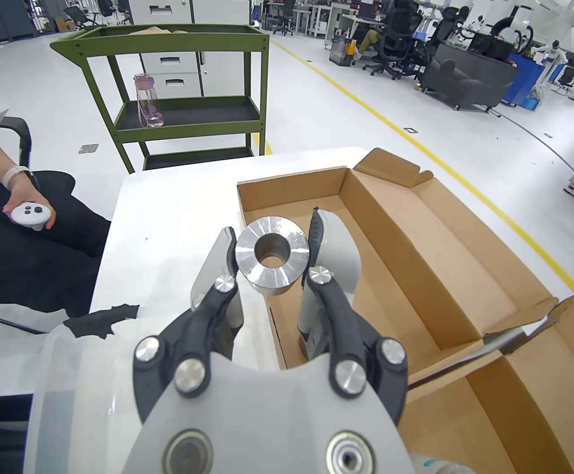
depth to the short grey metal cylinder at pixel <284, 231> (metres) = 0.11
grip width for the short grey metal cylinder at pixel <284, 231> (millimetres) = 38
